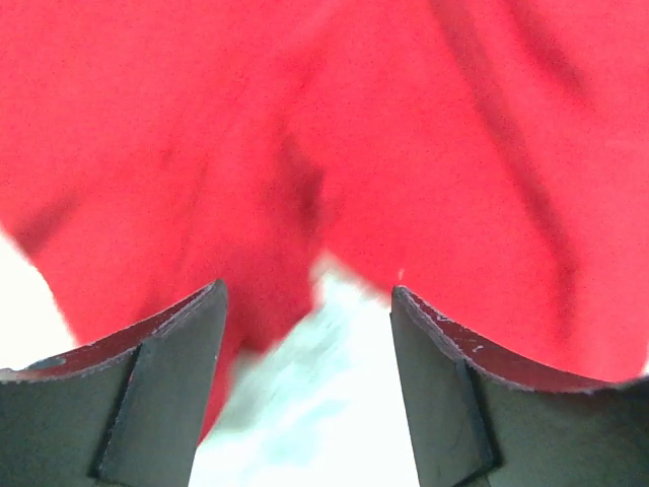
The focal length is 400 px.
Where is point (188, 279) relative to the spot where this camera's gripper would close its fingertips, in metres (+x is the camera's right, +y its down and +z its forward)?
(-0.064, 0.000, 0.057)

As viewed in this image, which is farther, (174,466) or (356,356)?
(356,356)

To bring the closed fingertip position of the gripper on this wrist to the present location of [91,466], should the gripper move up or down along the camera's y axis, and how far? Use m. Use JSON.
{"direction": "down", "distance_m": 0.021}

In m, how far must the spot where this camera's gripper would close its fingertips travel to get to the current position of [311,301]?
0.082

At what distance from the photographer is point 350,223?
22.9 centimetres

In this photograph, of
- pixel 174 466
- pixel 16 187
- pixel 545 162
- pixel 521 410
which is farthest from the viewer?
pixel 545 162

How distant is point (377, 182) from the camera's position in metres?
0.233

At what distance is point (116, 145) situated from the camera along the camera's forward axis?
0.625ft

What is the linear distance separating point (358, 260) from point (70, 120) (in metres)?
0.162

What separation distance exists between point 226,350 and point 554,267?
0.761ft

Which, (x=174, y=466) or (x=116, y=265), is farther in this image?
(x=116, y=265)

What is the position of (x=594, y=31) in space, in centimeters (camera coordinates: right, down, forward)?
(19.3, -15.2, 27.9)

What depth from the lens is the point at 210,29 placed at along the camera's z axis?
199mm

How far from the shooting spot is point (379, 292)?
244 millimetres

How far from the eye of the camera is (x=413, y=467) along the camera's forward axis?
266 mm

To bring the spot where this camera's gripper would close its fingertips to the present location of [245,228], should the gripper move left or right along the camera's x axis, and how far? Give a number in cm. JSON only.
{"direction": "left", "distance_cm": 3.5}

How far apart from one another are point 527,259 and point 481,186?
65 millimetres

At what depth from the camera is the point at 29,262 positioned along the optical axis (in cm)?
18.4

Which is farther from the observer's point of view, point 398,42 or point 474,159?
point 474,159

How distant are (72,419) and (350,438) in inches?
8.59

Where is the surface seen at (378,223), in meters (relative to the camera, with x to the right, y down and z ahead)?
(0.033, -0.013, 0.235)

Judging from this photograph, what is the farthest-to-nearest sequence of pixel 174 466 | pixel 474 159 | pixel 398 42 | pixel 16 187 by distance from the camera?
pixel 474 159
pixel 398 42
pixel 16 187
pixel 174 466

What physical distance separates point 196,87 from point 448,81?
14.9 centimetres

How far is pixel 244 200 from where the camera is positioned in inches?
8.29

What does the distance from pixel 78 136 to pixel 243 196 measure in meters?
0.081

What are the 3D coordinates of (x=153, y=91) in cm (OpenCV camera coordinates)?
(-8.3, -7.6, 19.4)

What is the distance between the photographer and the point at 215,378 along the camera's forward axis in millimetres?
217
